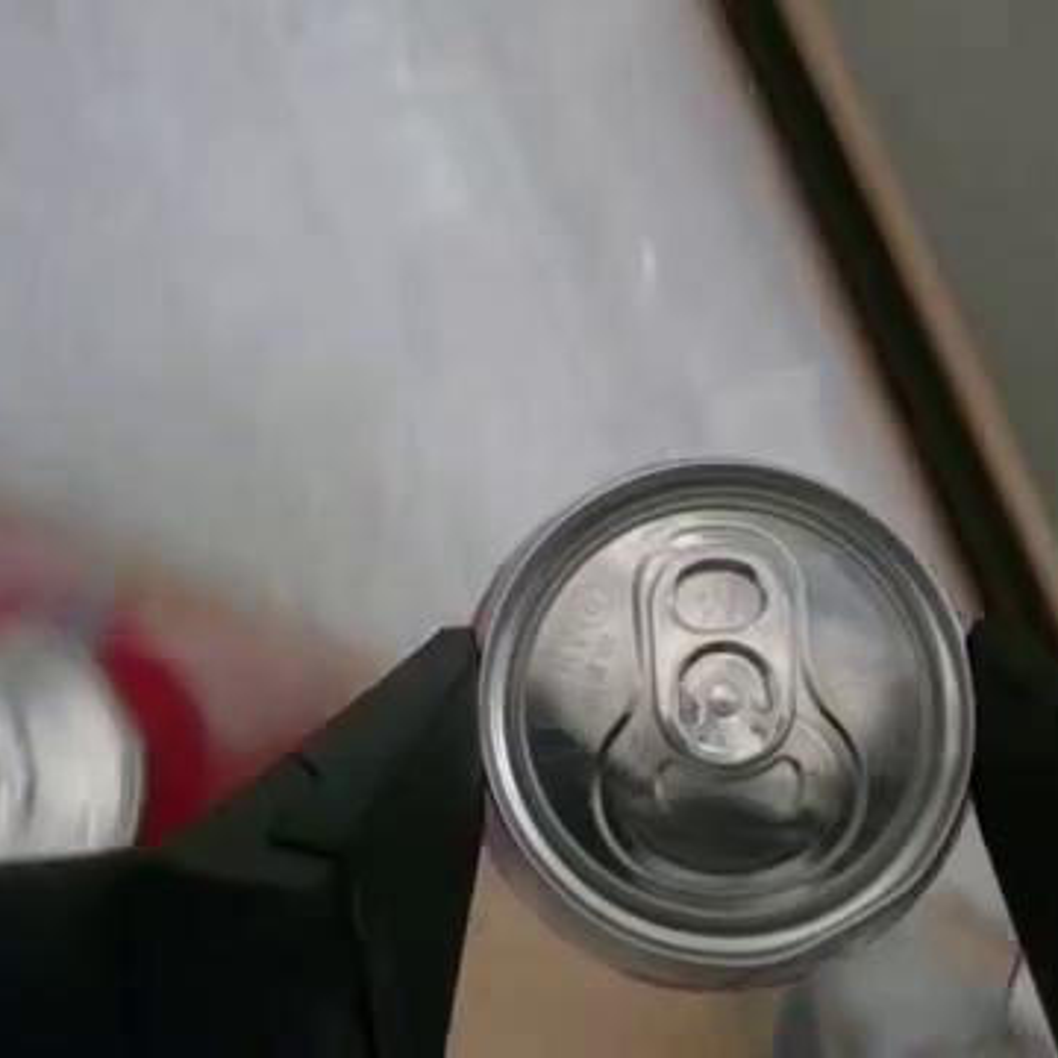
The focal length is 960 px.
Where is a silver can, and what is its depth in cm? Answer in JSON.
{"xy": [727, 677], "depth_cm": 10.4}
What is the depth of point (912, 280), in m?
0.353
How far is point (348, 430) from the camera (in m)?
0.349
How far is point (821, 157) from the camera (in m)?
0.361
